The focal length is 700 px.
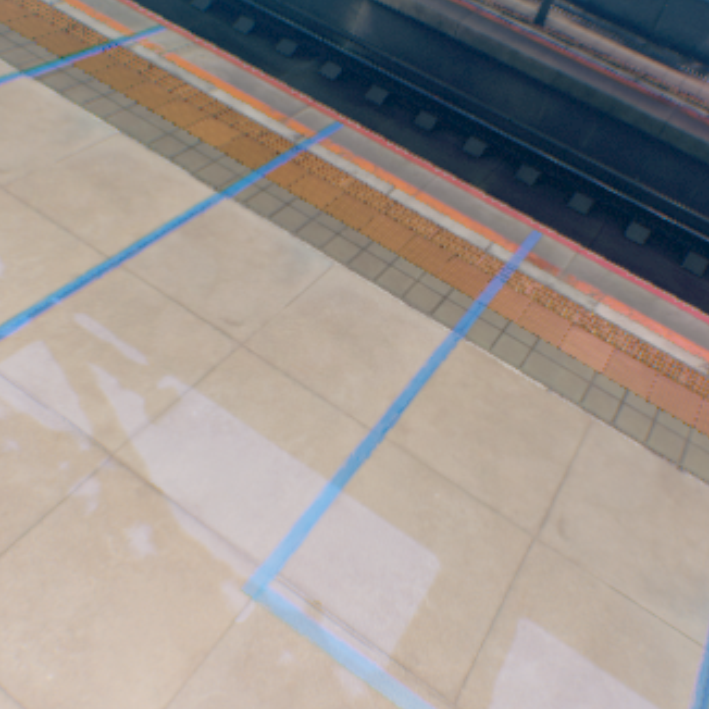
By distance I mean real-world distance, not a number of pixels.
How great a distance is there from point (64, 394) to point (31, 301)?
3.52 feet

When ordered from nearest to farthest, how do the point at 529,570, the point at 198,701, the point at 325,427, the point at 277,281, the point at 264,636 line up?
1. the point at 198,701
2. the point at 264,636
3. the point at 529,570
4. the point at 325,427
5. the point at 277,281

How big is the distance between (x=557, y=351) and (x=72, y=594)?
488 centimetres

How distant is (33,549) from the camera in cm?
480

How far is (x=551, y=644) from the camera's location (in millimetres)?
5055

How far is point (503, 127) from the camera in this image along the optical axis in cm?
1246

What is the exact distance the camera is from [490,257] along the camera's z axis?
785cm

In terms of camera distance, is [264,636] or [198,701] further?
[264,636]

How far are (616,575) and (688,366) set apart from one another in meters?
2.88

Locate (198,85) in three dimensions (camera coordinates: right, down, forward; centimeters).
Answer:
(-199, -350, 897)

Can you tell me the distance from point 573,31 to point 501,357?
30.1ft

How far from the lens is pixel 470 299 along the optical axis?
24.1ft

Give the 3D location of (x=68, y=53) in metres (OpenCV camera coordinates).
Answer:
(-3.60, -3.84, 8.82)

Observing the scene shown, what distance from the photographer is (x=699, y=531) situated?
5.95m

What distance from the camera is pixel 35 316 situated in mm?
6035

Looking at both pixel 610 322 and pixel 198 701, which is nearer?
pixel 198 701

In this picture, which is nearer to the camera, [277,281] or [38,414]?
[38,414]

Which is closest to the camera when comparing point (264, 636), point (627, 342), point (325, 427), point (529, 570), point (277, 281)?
point (264, 636)

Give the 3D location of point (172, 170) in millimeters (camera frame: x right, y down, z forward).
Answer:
(-1984, -2045, 7687)

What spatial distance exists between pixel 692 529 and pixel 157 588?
439 centimetres

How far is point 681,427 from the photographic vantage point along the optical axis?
266 inches

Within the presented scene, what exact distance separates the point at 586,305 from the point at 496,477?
9.04 ft

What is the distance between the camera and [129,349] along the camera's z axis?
6.01 meters
